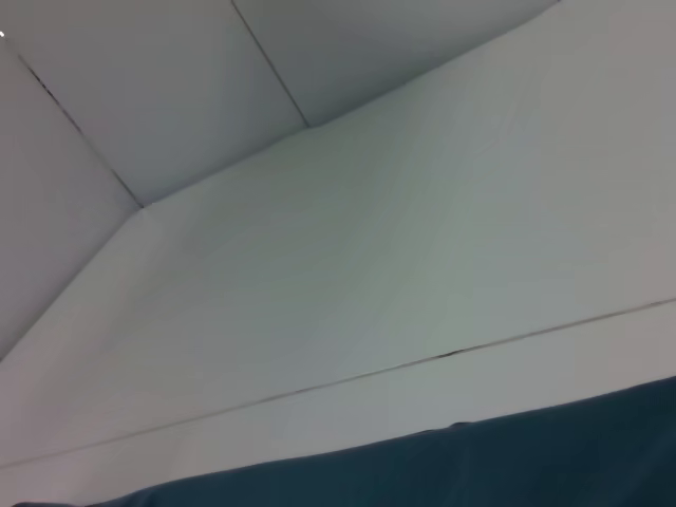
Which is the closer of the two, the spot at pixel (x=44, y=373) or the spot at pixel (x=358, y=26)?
The spot at pixel (x=44, y=373)

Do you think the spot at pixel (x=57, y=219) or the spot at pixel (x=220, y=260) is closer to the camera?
The spot at pixel (x=220, y=260)

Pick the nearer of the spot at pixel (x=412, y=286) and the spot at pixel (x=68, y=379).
The spot at pixel (x=412, y=286)

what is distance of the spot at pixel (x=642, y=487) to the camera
25.6 centimeters

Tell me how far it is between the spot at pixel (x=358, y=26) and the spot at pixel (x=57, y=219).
57.5 centimeters

